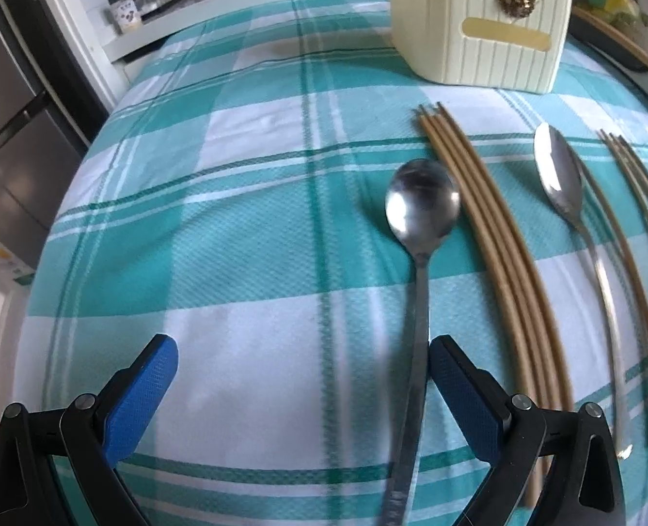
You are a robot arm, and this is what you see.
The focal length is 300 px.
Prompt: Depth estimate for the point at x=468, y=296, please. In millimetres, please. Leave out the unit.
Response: 124

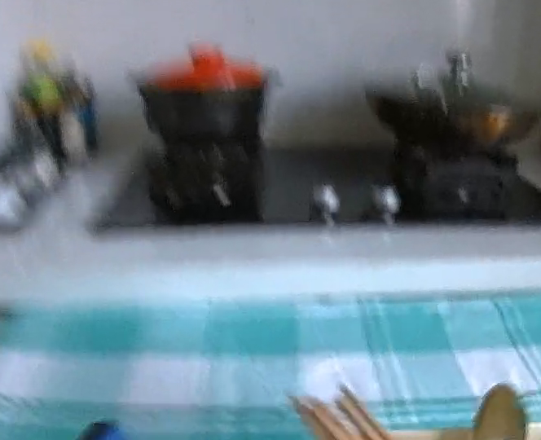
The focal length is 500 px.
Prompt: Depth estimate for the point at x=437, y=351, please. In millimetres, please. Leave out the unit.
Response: 513

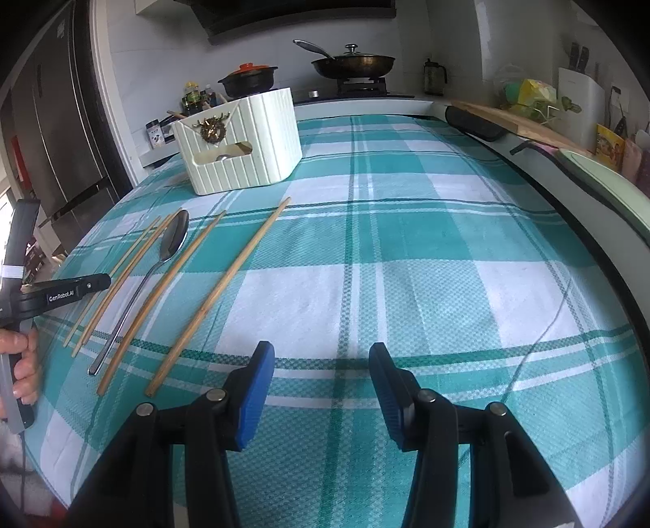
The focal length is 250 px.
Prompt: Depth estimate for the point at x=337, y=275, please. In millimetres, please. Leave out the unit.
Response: 176

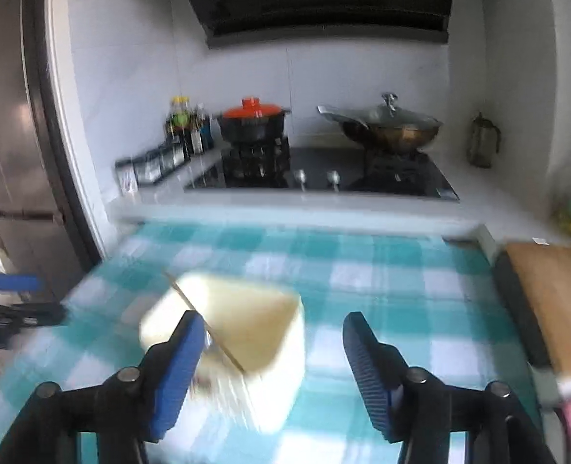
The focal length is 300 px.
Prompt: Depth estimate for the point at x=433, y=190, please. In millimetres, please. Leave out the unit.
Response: 720

